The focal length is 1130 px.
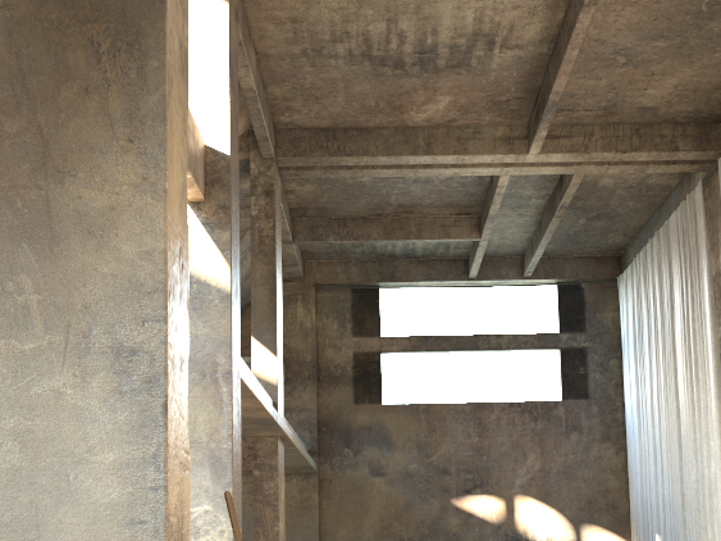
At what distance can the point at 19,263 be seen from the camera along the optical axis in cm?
548

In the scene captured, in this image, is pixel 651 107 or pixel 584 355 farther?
pixel 584 355

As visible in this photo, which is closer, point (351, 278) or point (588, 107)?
point (588, 107)

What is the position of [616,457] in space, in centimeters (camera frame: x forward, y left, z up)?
(2849, -662, -479)

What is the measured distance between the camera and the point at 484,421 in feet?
94.4

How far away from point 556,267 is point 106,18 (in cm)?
2451

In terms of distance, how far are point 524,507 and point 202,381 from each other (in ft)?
58.1

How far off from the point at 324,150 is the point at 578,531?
13038 mm

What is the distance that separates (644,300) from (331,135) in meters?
9.27

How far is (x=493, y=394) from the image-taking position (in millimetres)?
57032

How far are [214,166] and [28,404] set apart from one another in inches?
305

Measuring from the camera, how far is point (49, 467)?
524 cm

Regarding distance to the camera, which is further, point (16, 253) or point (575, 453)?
point (575, 453)

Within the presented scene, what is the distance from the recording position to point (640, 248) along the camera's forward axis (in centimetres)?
2716

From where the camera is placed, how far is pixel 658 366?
24574 mm

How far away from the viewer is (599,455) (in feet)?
93.5

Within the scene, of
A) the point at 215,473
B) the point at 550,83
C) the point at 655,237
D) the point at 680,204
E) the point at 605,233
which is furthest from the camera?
the point at 605,233

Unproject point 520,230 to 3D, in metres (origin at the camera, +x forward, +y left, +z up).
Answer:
(27.09, -3.83, 0.94)

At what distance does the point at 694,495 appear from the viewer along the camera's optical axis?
2170cm

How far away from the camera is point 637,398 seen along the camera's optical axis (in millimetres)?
26564

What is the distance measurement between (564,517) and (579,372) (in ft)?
12.5

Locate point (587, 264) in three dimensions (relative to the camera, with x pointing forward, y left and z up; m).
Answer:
(29.43, -5.92, 0.14)

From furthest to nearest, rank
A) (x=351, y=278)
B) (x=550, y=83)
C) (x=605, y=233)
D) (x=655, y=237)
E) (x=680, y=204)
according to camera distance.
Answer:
(x=351, y=278)
(x=605, y=233)
(x=655, y=237)
(x=680, y=204)
(x=550, y=83)
